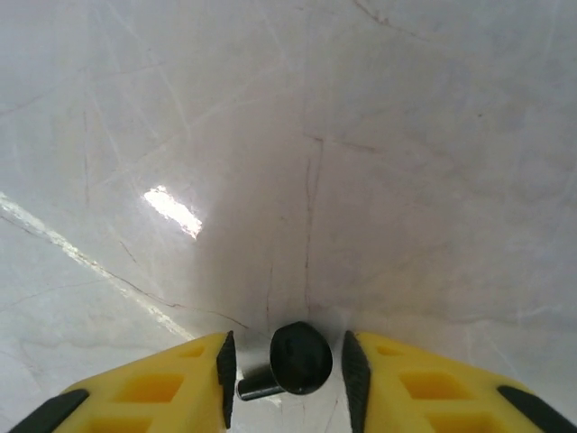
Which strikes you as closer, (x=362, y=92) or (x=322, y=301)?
(x=362, y=92)

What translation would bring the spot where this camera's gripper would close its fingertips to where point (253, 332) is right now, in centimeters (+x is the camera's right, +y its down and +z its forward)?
(-1.0, -0.4, 0.2)

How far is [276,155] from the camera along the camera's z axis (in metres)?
0.075

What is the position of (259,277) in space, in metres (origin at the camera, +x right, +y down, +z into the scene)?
(-0.006, 0.015, 0.087)

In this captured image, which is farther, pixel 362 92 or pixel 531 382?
pixel 531 382

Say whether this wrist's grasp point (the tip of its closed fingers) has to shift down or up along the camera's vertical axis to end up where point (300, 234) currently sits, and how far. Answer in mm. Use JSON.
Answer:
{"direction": "up", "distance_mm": 31}

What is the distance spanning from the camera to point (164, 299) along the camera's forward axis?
95 mm

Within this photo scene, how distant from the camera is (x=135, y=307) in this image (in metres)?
0.097

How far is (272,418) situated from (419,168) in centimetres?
8.5

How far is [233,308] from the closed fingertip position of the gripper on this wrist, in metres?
0.019

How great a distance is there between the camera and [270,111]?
0.071 meters

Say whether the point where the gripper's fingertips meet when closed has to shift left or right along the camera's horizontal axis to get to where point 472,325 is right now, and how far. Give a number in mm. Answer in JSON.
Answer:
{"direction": "right", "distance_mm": 43}

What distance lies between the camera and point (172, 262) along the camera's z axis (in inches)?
3.52

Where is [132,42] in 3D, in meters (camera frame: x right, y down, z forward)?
(-0.030, -0.035, 0.070)

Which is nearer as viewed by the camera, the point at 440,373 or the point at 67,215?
the point at 440,373

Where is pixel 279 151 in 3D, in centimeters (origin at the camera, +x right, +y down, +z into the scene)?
(-0.1, -1.4, 7.4)

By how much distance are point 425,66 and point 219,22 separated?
0.039 m

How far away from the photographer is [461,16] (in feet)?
0.197

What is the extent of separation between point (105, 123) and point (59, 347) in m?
0.075

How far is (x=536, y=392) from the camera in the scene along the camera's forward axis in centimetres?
8.9

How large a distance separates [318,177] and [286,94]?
18 millimetres

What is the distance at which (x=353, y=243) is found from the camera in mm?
80

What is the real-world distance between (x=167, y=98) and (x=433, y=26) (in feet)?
0.172

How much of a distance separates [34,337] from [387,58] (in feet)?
0.408

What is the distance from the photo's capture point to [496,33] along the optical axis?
6.0 cm
